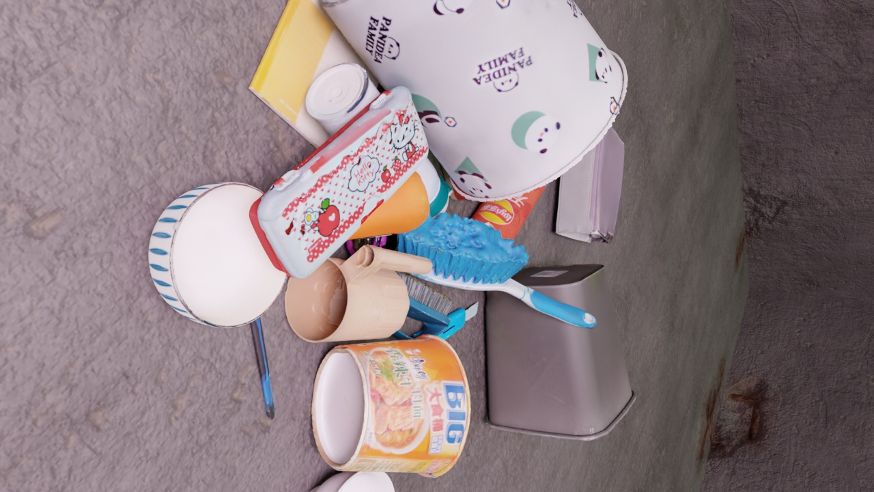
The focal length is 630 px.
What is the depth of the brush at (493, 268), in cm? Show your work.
Edges: (398, 236), (596, 324)
Actual span parallel to the image plane ≈ 26.5 cm
Span in pixels = √((596 − 398)² + (324 − 236)²) = 217 px
Depth = focal length × actual span / span in pixels = 630 × 26.5 / 217 = 76.9 cm
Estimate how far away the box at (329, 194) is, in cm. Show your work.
Edges: (266, 252), (417, 114)
Actual span parallel to the image plane ≈ 17.8 cm
Span in pixels = √((417 − 266)² + (252 − 114)²) = 205 px
Depth = focal length × actual span / span in pixels = 630 × 17.8 / 205 = 54.7 cm
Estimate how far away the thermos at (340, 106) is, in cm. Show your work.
Edges: (317, 76), (447, 206)
Actual span parallel to the image plane ≈ 19.8 cm
Span in pixels = √((447 − 317)² + (206 − 76)²) = 184 px
Depth = focal length × actual span / span in pixels = 630 × 19.8 / 184 = 67.8 cm
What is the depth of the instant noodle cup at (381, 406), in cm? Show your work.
Edges: (311, 406), (471, 406)
Actual span parallel to the image plane ≈ 16.5 cm
Span in pixels = 471 − 311 = 160 px
Depth = focal length × actual span / span in pixels = 630 × 16.5 / 160 = 65.0 cm
